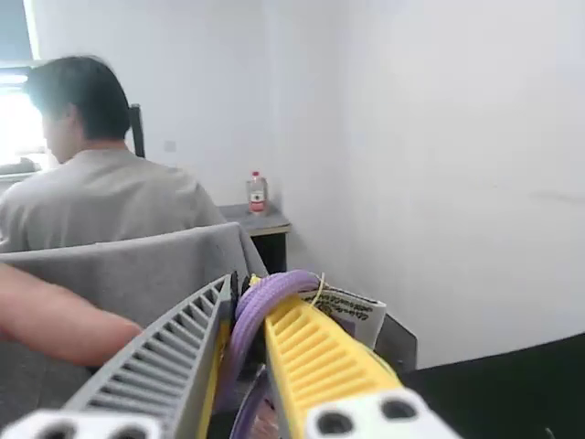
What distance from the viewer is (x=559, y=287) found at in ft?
2.913

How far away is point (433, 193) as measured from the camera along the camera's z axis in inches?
50.32

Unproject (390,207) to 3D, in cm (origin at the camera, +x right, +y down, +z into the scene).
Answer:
(41.1, -2.7, 154.3)

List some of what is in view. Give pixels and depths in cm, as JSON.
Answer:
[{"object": "grey chair", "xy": [138, 265], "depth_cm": 69.5}]

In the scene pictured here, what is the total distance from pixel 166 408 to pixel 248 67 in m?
2.175

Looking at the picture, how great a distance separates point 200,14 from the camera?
2.026 metres

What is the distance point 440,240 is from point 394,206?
266 mm

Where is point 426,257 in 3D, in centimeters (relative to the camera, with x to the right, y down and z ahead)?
(48.3, 14.2, 137.3)

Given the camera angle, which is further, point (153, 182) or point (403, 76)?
point (403, 76)

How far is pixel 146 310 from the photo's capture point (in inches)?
27.64

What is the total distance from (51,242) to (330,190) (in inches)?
55.35

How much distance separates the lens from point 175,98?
207.5 cm

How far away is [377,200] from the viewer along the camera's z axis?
64.11 inches

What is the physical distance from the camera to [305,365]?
9.4cm

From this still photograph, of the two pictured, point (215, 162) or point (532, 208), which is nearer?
point (532, 208)

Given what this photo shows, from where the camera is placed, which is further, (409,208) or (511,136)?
(409,208)

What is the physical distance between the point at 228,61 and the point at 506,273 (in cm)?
162.1

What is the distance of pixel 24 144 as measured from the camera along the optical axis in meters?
2.132
